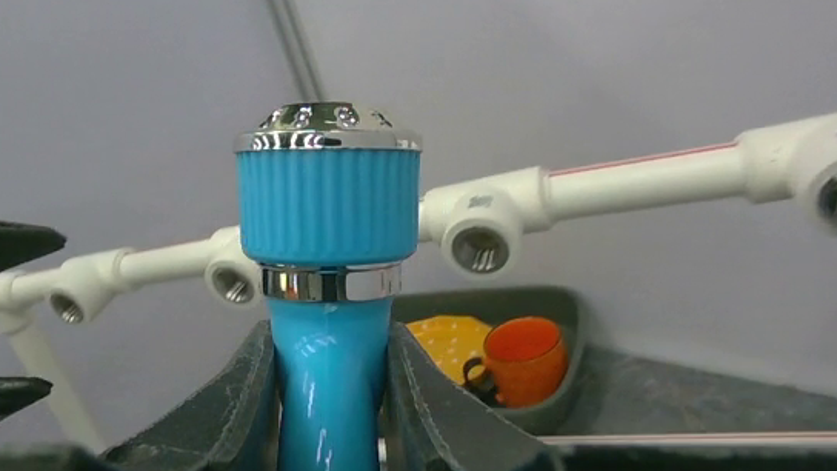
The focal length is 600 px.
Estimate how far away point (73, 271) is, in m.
0.436
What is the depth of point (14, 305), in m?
0.496
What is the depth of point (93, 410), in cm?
75.2
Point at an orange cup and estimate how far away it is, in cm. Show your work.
Location: (525, 357)
Endpoints: (497, 393), (553, 323)
Apparent size = sqrt((553 - 497)**2 + (393 - 323)**2) = 90 px
Actual size ~ 10.5 cm
Depth = focal length * actual size / apparent size = 600 * 10.5 / 90 = 70.0 cm
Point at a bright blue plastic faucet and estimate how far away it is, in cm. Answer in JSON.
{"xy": [326, 173], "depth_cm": 10.6}
